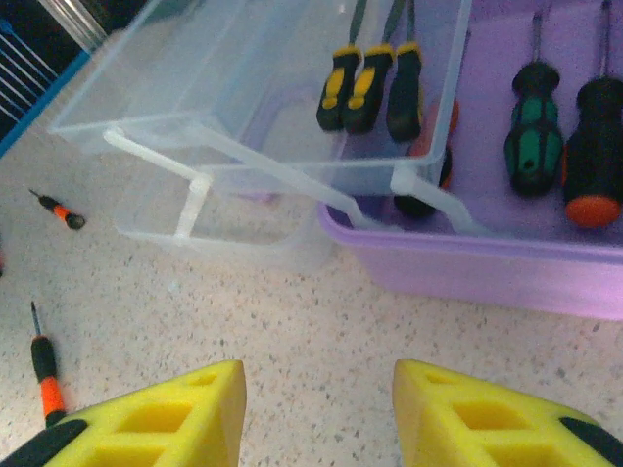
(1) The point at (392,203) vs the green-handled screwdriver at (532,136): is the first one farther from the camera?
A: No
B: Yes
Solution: B
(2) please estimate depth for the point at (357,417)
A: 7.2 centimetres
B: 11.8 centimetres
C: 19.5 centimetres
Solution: C
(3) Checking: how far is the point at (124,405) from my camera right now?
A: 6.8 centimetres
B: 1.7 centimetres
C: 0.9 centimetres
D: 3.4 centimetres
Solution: A
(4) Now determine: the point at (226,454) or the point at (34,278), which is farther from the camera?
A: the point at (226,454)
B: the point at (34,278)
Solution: B
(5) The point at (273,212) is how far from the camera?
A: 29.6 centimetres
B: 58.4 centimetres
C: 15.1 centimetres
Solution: A
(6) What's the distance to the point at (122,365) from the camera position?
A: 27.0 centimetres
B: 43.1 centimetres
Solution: A
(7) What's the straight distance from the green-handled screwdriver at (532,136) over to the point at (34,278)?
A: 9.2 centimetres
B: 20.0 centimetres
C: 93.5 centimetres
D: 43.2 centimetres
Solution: D
